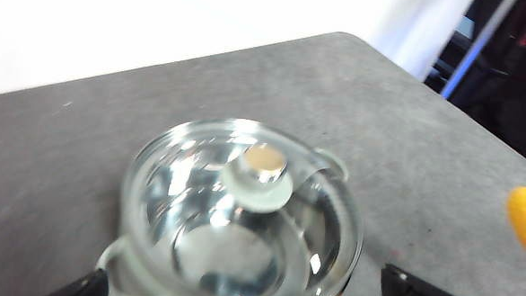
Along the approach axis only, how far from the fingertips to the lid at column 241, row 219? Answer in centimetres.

approximately 36.9 cm

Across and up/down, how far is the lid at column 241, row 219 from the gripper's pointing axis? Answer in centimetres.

left 0.5 cm, then down 14.0 cm

